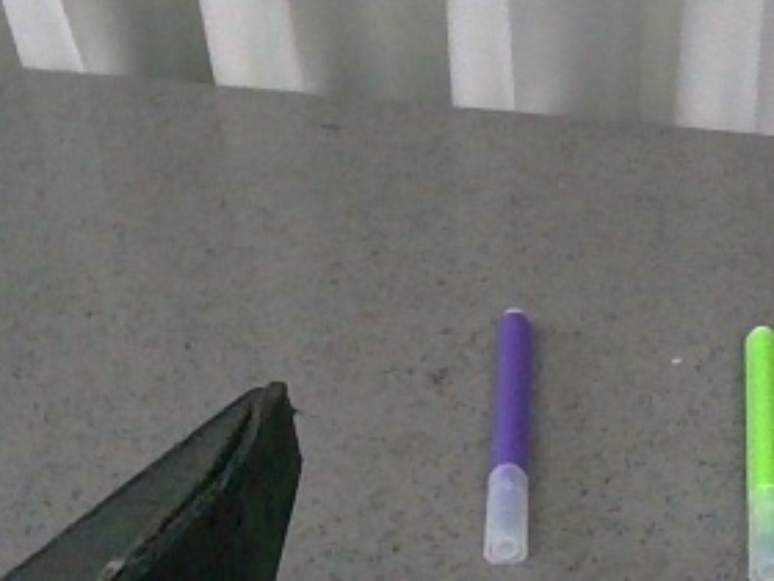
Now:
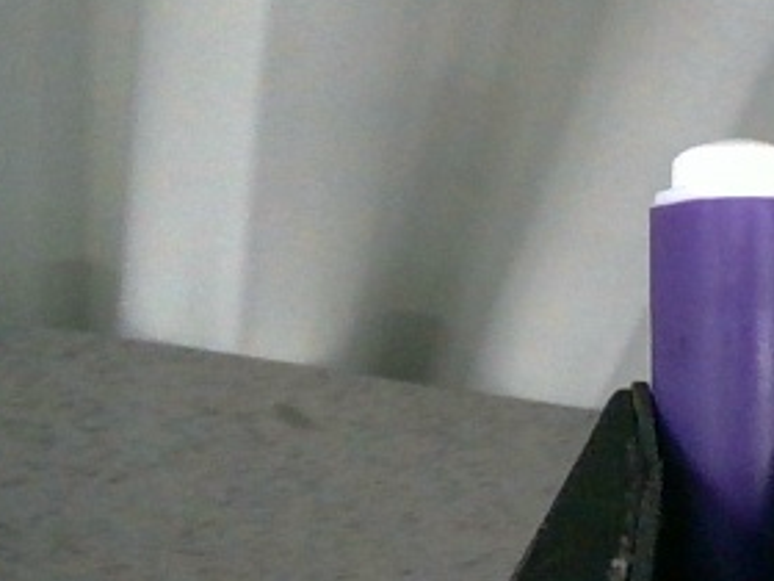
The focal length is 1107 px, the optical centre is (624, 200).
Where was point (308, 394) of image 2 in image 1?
out of view
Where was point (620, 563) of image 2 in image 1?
on the gripper
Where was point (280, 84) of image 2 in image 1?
out of view
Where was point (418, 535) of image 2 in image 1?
out of view
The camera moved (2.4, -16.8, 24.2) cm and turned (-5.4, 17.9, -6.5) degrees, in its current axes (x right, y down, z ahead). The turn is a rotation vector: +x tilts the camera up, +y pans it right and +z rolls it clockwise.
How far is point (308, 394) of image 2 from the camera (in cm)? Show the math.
Match in image 1: out of view, so can't triangulate
Estimated depth: about 42.2 cm
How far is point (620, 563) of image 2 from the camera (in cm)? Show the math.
Match in image 1: it moves with the camera, so can't triangulate
Estimated depth: about 7.4 cm
